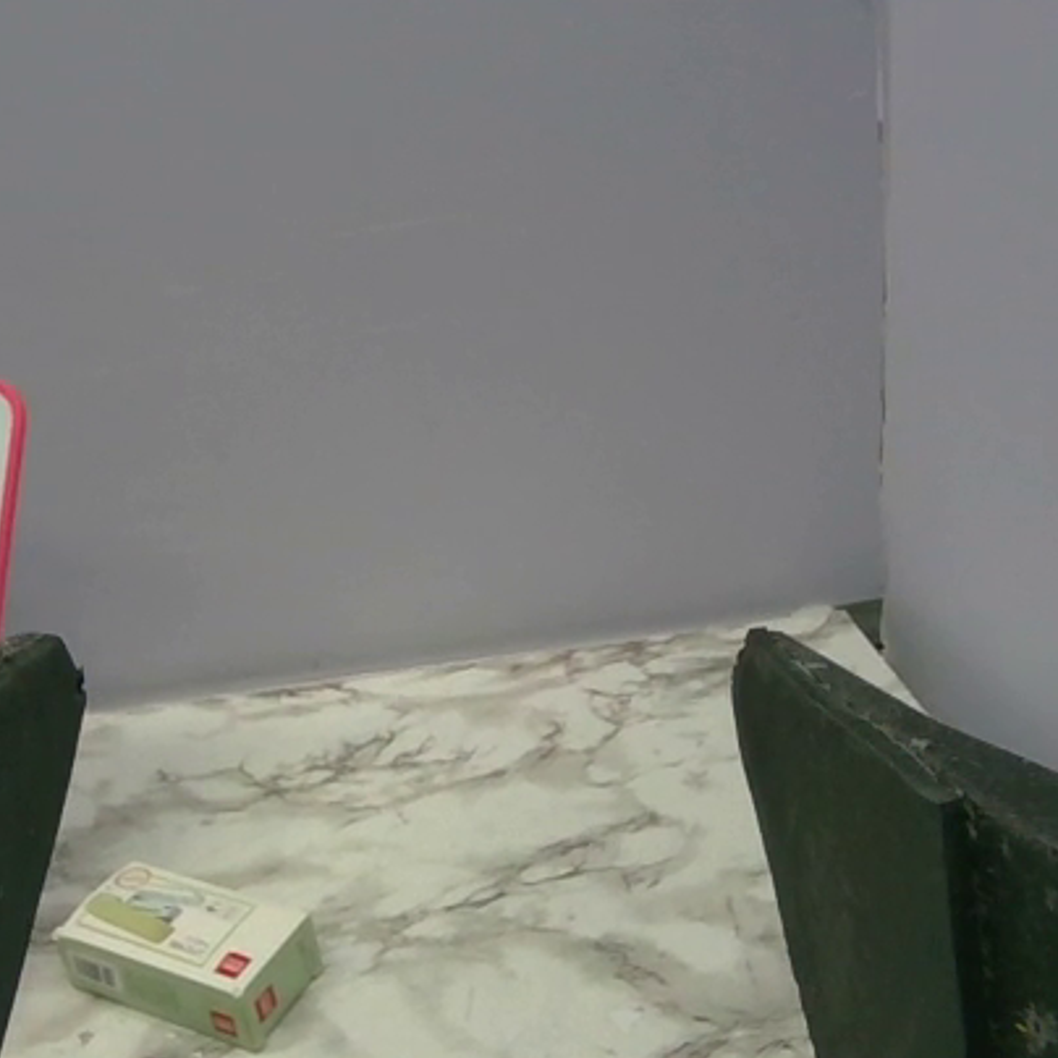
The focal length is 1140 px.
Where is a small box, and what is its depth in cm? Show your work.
Position in the image: (187, 951)
Edges: (76, 914), (305, 990)
Size in pixels = sqrt((305 - 76)^2 + (990 - 914)^2) = 241 px
Actual size: about 11.7 cm
Distance = focal length * actual size / size in pixels = 1140 * 11.7 / 241 = 55.3 cm
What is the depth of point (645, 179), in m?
0.680
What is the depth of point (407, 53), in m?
0.646
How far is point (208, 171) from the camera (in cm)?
66.5
